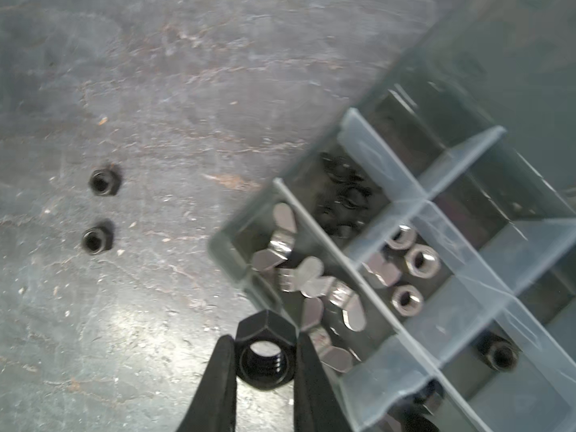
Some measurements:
Query: How far is the held nut at x=264, y=380 located from the organizer box at x=425, y=195? Measure in centimeters. Answer in JSON.
Result: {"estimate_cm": 14.2}
Query: What's the range from the camera to the spot at pixel x=216, y=411? Measure in centimeters. Answer in JSON.
Result: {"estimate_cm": 6.4}
Query: Tell me the distance between the spot at pixel x=292, y=293 and the spot at pixel x=146, y=386. Measure in centimeters. Answer in JSON.
Result: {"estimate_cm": 14.4}
Query: What's the z-distance of the held nut at x=264, y=380 from the camera? Measure in centimeters. Answer in JSON.
Result: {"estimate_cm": 9.2}
Query: How far is the organizer box at x=425, y=195 from me, looking through this camera? Measure in centimeters. Answer in JSON.
Result: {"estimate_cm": 17.8}
Query: At what distance from the camera does the spot at pixel x=146, y=386 appear? Measure in centimeters. Answer in JSON.
Result: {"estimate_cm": 22.3}
Query: Camera-to-spot at pixel x=292, y=293 range? Measure in centimeters. Answer in JSON.
Result: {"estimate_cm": 22.6}
Query: Report the depth value at the spot at pixel x=283, y=36. Measure in centimeters. Answer in JSON.
Result: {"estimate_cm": 23.5}
